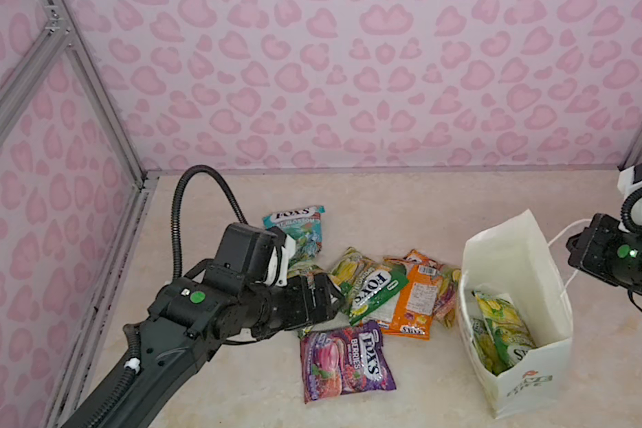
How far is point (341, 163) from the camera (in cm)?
124.5
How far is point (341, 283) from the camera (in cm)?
98.2
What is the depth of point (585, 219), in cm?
113.9
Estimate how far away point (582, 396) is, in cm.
89.3
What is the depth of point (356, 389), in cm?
87.5
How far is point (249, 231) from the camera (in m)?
0.593
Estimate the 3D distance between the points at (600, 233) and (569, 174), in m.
0.716
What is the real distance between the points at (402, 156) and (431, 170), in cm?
8.0
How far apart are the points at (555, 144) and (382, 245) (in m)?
0.496
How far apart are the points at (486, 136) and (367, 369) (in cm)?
62.0
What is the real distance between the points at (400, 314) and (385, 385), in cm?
13.2
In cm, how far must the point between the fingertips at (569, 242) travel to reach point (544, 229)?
6.5
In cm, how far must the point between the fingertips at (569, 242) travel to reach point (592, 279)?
8.5
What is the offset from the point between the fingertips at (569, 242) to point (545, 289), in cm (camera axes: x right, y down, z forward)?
-0.8, 7.2, 6.5
